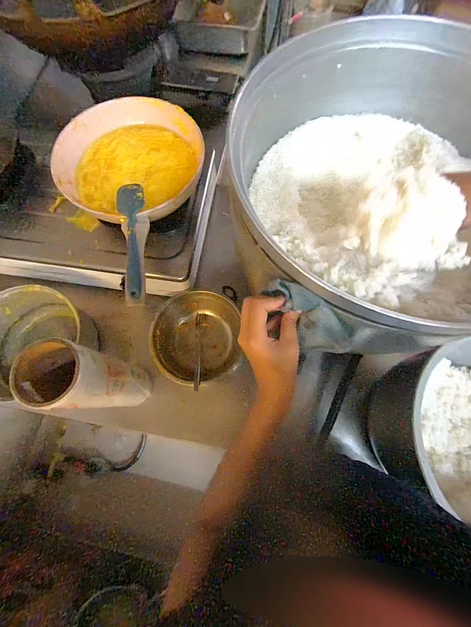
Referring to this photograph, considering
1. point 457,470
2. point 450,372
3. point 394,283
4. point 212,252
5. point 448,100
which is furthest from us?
point 212,252

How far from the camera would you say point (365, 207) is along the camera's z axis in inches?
11.27

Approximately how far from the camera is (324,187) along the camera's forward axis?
0.503 metres

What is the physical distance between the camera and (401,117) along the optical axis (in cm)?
50.0

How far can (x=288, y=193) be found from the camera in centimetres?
44.1

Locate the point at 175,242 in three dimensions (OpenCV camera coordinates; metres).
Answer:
(-0.134, -0.161, 0.612)

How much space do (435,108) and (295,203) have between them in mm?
300

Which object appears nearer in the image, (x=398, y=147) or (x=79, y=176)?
(x=398, y=147)

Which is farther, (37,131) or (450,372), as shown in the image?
(37,131)

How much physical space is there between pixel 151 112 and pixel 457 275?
672mm

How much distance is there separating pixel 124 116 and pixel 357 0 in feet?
7.419

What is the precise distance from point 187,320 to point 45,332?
0.354m

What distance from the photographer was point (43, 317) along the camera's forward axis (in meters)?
0.658

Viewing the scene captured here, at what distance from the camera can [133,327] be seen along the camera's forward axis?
682 mm

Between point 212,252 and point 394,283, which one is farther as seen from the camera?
point 212,252

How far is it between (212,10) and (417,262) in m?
1.102

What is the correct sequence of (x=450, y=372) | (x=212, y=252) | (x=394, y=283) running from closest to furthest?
(x=394, y=283) < (x=450, y=372) < (x=212, y=252)

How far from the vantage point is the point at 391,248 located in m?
0.287

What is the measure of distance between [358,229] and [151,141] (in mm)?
537

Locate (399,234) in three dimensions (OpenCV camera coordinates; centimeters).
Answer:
(16.8, -8.1, 27.9)

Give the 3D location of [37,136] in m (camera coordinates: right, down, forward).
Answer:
(-0.591, -0.529, 0.816)

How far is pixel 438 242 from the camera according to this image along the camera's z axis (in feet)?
0.908

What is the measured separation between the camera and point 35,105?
0.804 metres
